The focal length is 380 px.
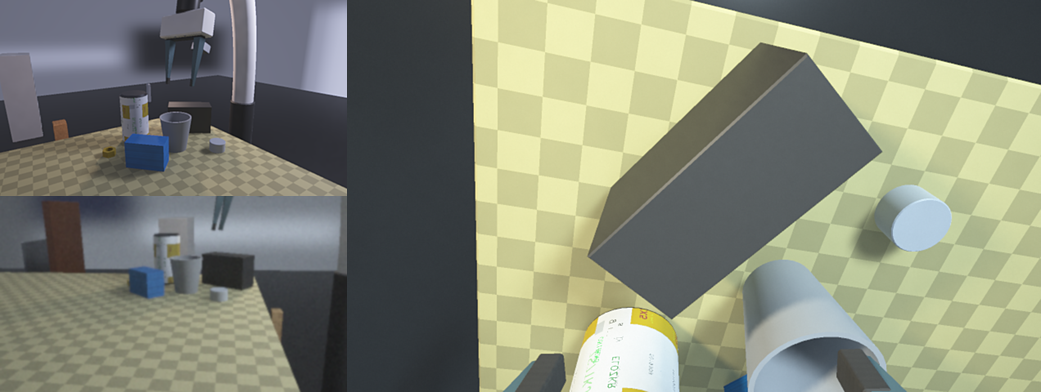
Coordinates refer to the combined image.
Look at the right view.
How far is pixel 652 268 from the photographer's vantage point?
0.162 m

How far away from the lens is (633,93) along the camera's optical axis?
0.667 ft

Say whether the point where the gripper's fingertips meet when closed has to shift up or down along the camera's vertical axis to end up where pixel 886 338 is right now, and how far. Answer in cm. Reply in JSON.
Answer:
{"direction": "down", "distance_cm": 5.9}

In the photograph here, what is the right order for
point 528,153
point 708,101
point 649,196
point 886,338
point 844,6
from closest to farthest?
point 649,196 → point 708,101 → point 528,153 → point 886,338 → point 844,6

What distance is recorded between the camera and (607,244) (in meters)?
0.156

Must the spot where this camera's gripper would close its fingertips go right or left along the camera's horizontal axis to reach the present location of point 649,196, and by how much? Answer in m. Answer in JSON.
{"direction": "left", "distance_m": 0.020}

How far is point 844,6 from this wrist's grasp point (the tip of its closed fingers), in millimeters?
1004

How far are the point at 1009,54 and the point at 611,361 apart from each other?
123.1 cm

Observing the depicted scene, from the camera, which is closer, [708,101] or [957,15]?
[708,101]

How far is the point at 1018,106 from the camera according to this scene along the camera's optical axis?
22.0cm

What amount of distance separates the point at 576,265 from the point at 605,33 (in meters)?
0.141

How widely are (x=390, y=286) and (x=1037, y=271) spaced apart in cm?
147.0

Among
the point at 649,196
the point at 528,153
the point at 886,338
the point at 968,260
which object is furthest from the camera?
the point at 886,338

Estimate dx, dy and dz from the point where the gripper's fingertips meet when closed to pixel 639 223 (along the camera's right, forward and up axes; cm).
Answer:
(-2.4, 4.1, 3.8)

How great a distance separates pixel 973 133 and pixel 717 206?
17.7cm

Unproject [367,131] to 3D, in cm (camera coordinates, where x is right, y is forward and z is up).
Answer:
(-81.7, 95.7, 16.3)

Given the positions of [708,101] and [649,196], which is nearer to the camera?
[649,196]

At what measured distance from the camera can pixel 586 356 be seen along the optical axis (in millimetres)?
230

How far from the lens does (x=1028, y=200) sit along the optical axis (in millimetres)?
247

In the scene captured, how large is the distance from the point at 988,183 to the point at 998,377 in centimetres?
19.1

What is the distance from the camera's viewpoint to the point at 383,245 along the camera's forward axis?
1092 mm

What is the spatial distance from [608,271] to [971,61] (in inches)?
45.97

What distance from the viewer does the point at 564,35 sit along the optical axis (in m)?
0.190

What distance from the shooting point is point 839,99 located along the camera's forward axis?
0.137 metres

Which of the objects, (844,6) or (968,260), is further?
(844,6)

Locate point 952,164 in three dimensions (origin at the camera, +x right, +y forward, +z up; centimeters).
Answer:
(15.8, 23.3, 1.9)

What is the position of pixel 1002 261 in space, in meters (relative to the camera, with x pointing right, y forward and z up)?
(0.215, 0.267, -0.047)
